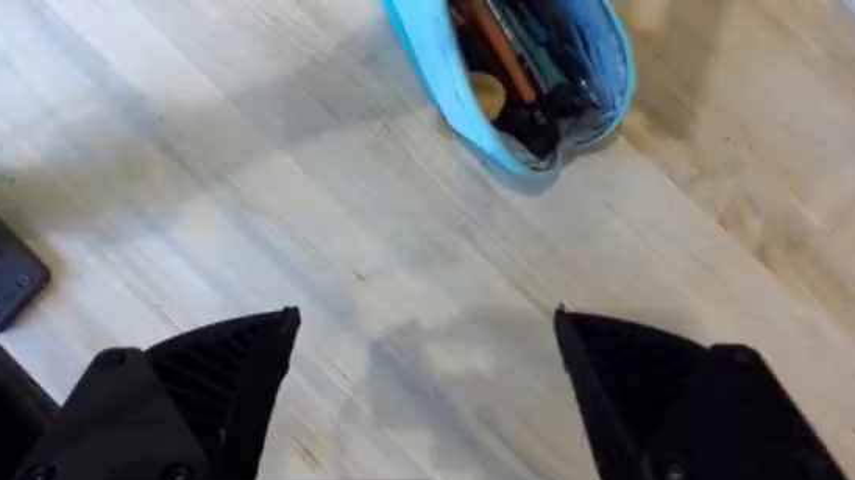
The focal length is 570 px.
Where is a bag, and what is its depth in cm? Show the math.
Position in the image: (525, 61)
Opposite edges: (428, 87), (632, 87)
Apparent span = 632 - 428 = 204 px
Physical span: about 13.2 cm
Depth = focal length * physical span / apparent span = 570 * 13.2 / 204 = 36.9 cm
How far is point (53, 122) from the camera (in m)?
0.457
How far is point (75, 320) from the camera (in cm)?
45.1
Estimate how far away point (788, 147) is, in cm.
41.5
